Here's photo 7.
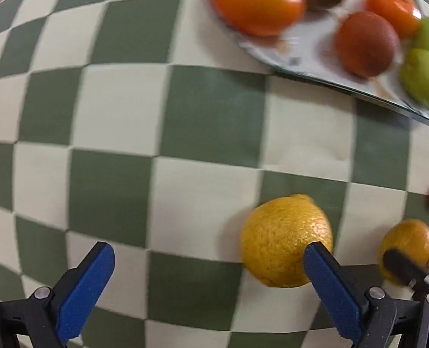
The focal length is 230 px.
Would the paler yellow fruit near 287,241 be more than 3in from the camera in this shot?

yep

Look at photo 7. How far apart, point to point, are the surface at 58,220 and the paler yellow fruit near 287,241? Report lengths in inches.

They're about 7.6in apart.

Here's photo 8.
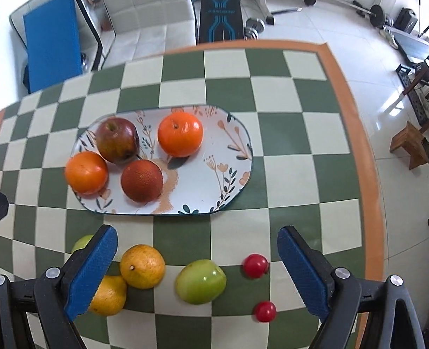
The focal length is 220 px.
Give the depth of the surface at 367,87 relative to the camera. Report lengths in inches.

Approximately 47.7in.

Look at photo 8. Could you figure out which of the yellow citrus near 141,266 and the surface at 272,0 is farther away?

That's the surface at 272,0.

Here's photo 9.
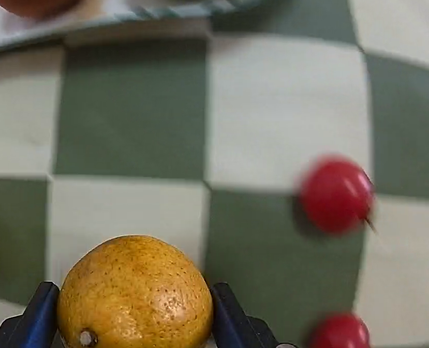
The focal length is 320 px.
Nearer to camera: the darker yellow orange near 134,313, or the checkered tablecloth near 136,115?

The nearer one is the darker yellow orange.

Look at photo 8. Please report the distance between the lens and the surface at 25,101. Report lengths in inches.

That's 14.8in.

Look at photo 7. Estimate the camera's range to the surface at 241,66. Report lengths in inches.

Estimated at 6.7in.

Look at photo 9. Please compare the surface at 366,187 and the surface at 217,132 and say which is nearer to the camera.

That would be the surface at 366,187.

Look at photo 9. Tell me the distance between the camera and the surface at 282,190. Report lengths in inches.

Around 5.7in.

